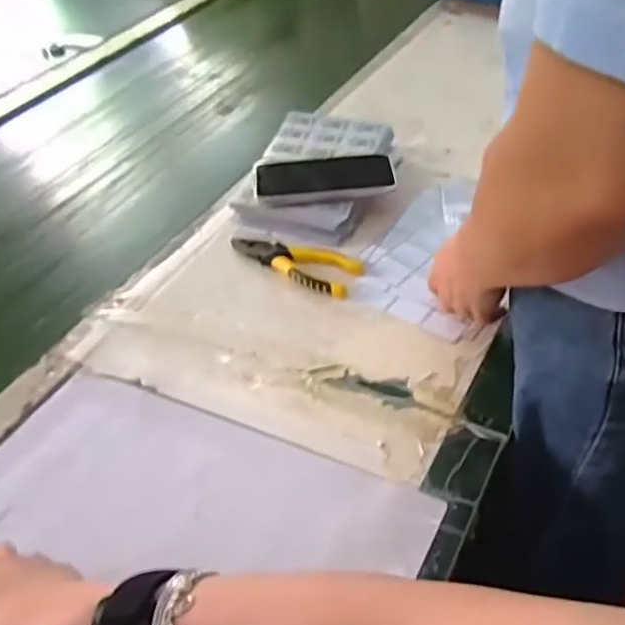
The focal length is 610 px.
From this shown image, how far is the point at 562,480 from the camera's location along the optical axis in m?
0.50

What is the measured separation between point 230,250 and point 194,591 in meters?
0.46

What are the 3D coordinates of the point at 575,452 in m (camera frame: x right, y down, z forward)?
(0.229, 0.123, 0.482)

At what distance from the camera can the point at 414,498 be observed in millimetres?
483

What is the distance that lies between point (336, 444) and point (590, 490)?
0.23m

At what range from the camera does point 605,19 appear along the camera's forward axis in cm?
22.5

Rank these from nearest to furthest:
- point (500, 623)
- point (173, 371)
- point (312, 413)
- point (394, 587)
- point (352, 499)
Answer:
point (500, 623) < point (394, 587) < point (352, 499) < point (312, 413) < point (173, 371)

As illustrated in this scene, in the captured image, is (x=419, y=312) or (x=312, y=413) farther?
(x=419, y=312)

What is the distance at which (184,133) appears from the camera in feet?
3.22

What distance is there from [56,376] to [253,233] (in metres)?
0.26

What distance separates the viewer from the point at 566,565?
0.52 meters

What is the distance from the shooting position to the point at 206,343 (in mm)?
644

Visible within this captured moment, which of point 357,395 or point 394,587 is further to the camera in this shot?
point 357,395

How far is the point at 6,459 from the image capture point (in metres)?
0.58

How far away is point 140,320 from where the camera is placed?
686mm

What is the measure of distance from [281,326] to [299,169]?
8.66 inches

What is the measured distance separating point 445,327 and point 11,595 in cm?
41.2

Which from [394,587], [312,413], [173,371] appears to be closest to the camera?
[394,587]

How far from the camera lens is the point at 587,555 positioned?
50.7 centimetres

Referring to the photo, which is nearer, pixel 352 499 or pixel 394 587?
pixel 394 587

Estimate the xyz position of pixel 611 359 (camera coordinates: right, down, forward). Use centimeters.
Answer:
(22.3, 3.5, 41.4)

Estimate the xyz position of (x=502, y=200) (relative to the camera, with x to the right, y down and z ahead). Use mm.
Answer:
(107, -61, 330)

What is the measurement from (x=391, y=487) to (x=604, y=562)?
221mm
